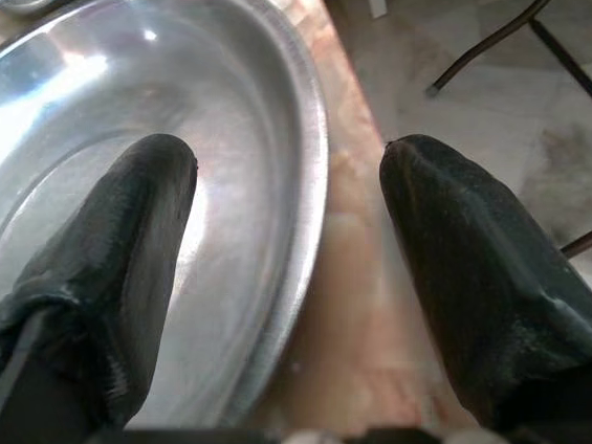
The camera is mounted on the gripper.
Farther one, point (118, 421) or point (324, 40)?
=> point (324, 40)
Tell me how far into the scene point (273, 127) sits, measured from the camera.
=> around 127mm
How far is point (244, 53) from me, looking through this camera?
=> around 138mm
At what distance from the camera does point (119, 109) appear?
=> around 170mm
is point (40, 69) closer than 70mm to the camera
True or false?
=> false
What distance is point (530, 154) from the camera at?
=> around 846mm
Quick check: how far is point (40, 69) from point (273, 127)?
=> around 120mm
